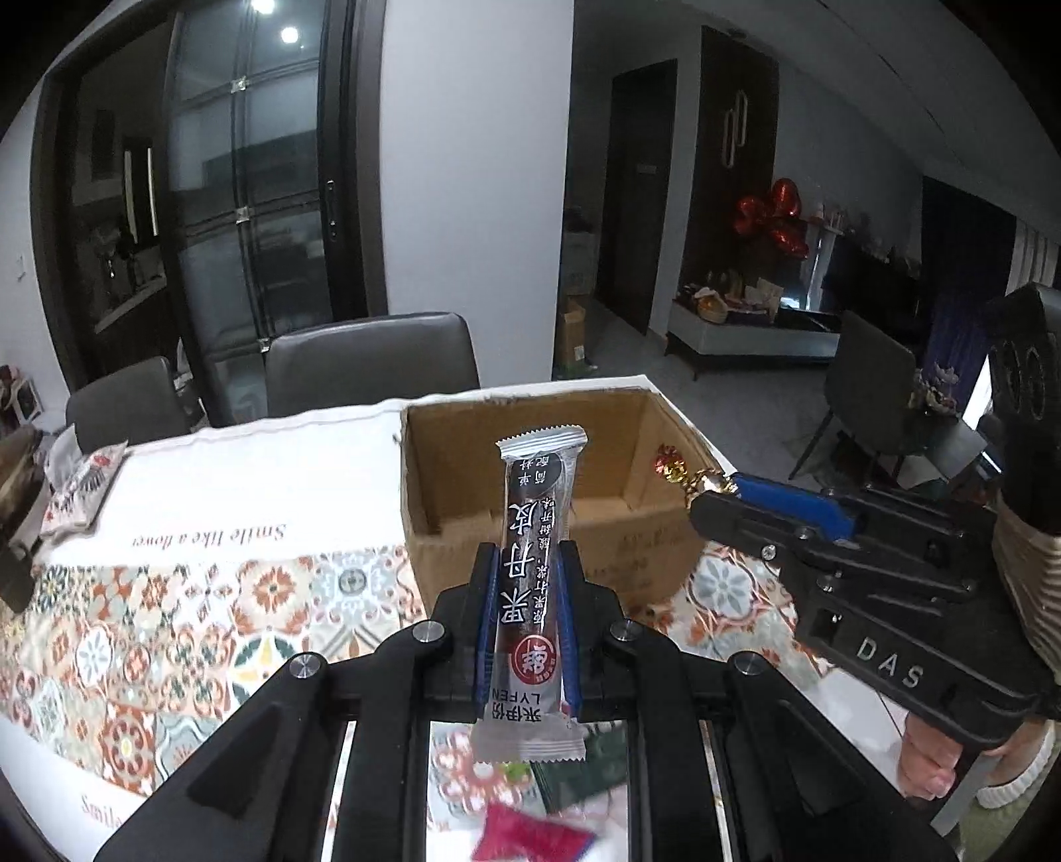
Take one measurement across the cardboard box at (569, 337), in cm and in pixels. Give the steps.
Physical size ~ 27.0 cm
Edge pixels: (569, 367), (570, 300)
Apparent size = sqrt((570 - 569)**2 + (367 - 300)**2) = 67 px
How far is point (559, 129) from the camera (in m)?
1.010
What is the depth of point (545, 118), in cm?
97.5
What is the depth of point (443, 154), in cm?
98.5
